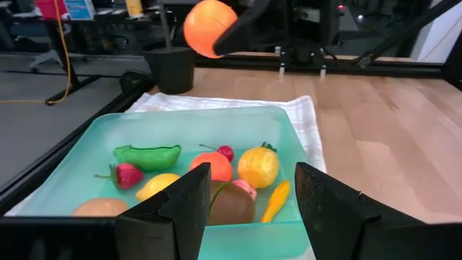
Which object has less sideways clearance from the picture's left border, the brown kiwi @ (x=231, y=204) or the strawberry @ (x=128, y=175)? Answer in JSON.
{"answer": "the strawberry"}
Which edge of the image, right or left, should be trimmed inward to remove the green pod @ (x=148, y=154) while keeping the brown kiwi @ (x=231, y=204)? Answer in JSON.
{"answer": "left"}
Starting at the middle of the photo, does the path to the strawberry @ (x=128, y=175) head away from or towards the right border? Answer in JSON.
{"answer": "away from"}
